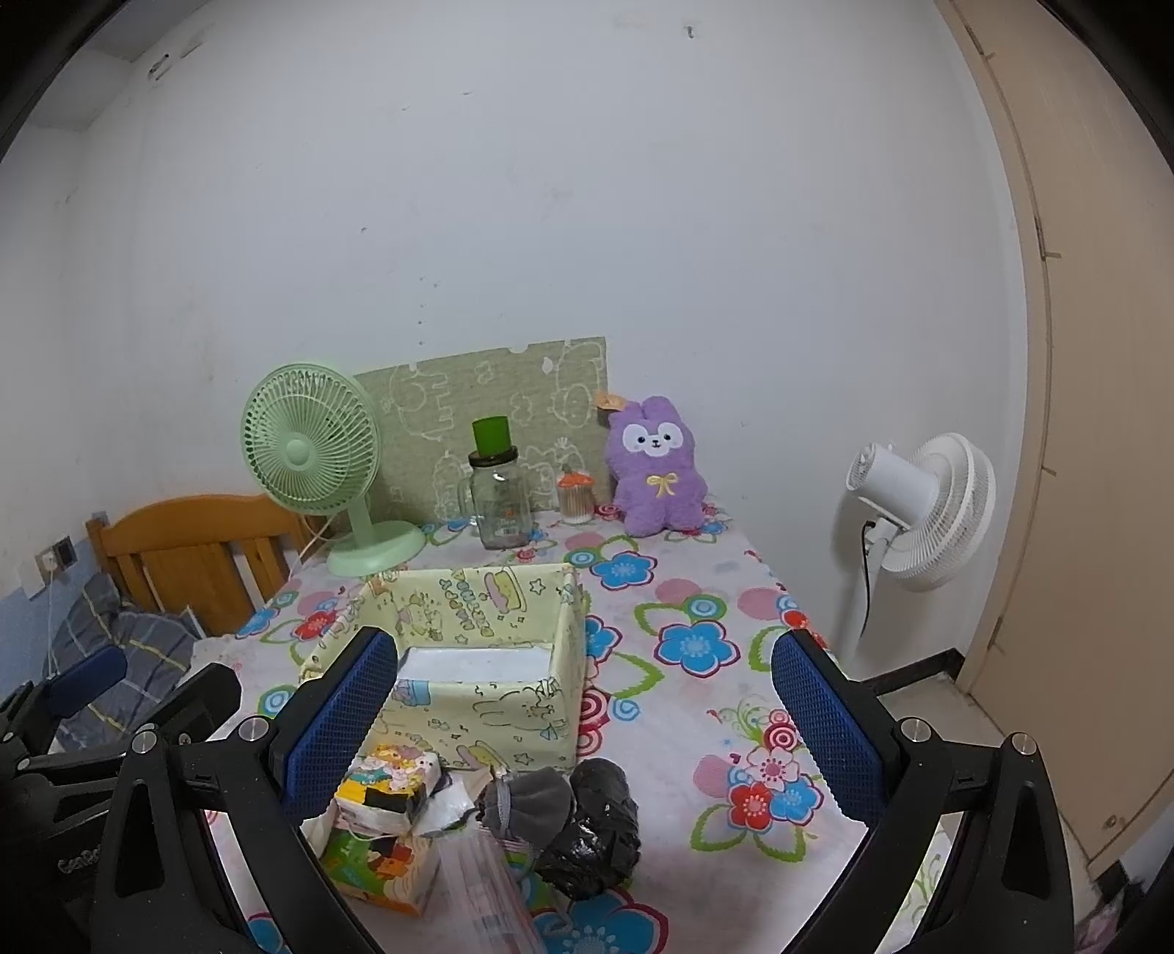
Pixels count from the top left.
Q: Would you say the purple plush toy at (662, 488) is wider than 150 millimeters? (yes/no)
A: no
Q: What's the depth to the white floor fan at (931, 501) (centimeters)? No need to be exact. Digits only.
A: 59
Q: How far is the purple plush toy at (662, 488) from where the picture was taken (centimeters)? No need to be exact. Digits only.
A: 63
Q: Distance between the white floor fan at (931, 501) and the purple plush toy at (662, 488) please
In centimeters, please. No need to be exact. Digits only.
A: 47
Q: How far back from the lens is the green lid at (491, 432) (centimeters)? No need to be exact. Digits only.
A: 61
